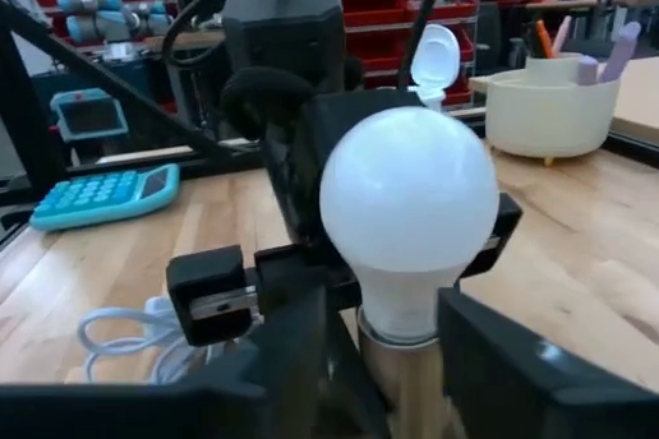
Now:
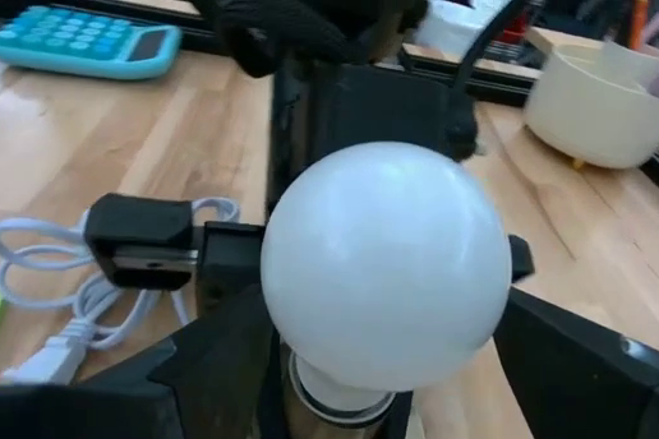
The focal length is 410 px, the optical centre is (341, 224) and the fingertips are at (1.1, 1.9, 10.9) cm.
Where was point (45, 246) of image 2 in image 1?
[118, 340]
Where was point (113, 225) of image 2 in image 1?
[187, 273]
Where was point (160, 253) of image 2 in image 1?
[224, 296]
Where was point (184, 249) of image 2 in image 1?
[242, 287]
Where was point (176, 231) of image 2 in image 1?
[235, 264]
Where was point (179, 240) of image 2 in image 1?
[238, 275]
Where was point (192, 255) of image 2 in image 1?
[249, 290]
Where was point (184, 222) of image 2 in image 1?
[238, 260]
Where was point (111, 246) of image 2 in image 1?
[186, 301]
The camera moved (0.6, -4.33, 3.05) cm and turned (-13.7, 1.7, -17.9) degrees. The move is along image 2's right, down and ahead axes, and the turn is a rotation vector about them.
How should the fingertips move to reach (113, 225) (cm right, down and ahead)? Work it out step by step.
In image 1: (187, 273)
Lens distortion: small
Without the rotation = (187, 273) rotated by (13.7, -1.7, 17.9) degrees = (178, 123)
Disparity in y = 123 - 225 = -102 px
Pixels from centre = 123 - 224 = -101 px
Depth = (focal length · move down - pixels from centre · move ahead) / disparity = (410 · (-4.33) - (-101) · 3.05) / (-102) = (-1775.3 - (-308.05)) / (-102) = -1467.25 / (-102) = 14.4 cm
Right of the camera = (x - centre x) · depth / focal length = (113 - 341) · 14.4 / 410 = -8.0 cm
Down from the camera = (y - centre y) · depth / focal length = (225 - 224) · 14.4 / 410 = 0.0 cm
Offset = (right, down, depth) - fingertips = (-8.0, 0.0, 14.4) - (1.1, 1.9, 10.9) = (-9.1, -1.9, 3.5) cm
Between the fingers? no
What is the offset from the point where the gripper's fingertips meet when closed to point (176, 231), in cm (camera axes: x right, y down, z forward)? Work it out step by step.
In image 1: (235, 264)
Lens distortion: small
Without the rotation = (235, 264) rotated by (13.7, -1.7, 17.9) degrees = (228, 129)
Disparity in y = 129 - 231 = -102 px
Pixels from centre = 129 - 224 = -95 px
Depth = (focal length · move down - pixels from centre · move ahead) / disparity = (410 · (-4.33) - (-95) · 3.05) / (-102) = (-1775.3 - (-289.75)) / (-102) = -1485.55 / (-102) = 14.6 cm
Right of the camera = (x - centre x) · depth / focal length = (176 - 341) · 14.6 / 410 = -5.9 cm
Down from the camera = (y - centre y) · depth / focal length = (231 - 224) · 14.6 / 410 = 0.2 cm
Offset = (right, down, depth) - fingertips = (-5.9, 0.2, 14.6) - (1.1, 1.9, 10.9) = (-7.0, -1.7, 3.7) cm
Between the fingers? no
